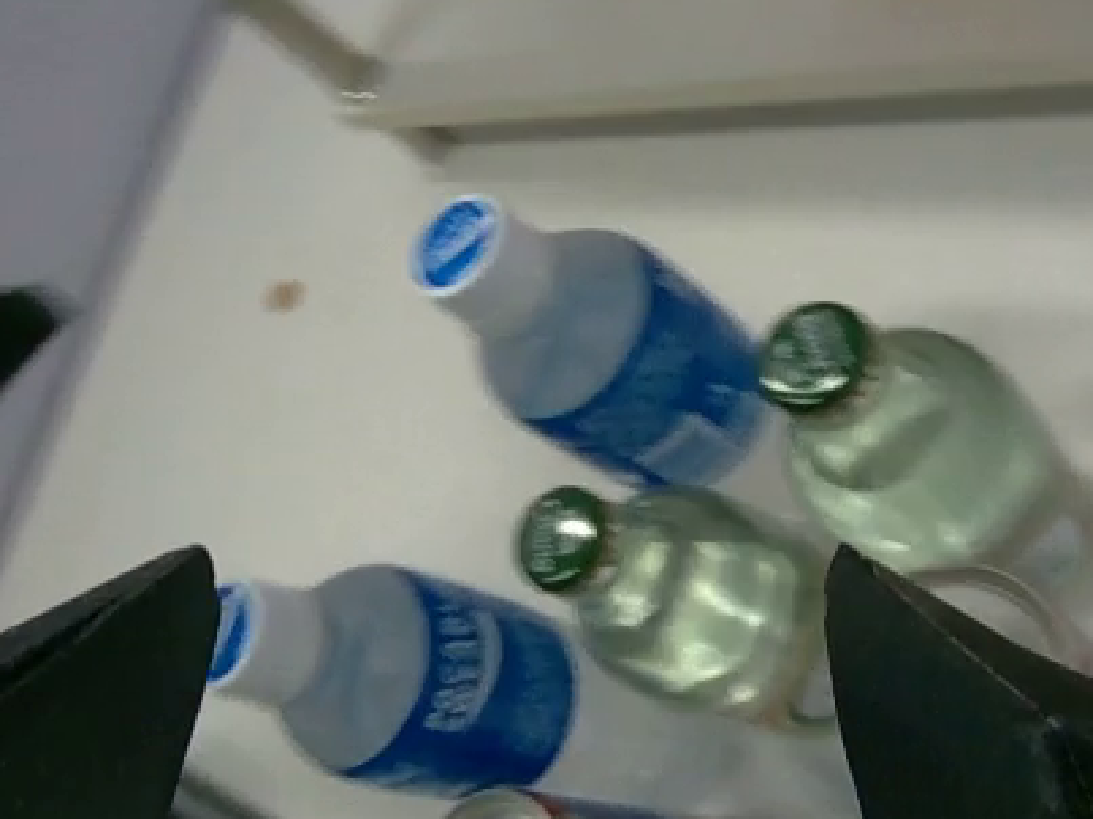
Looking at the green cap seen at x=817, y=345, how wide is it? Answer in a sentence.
It measures about 2.5 centimeters.

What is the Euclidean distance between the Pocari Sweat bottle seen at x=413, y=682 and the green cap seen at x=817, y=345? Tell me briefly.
~13.6 centimeters

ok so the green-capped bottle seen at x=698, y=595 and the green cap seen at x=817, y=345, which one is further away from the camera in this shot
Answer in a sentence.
It would be the green-capped bottle.

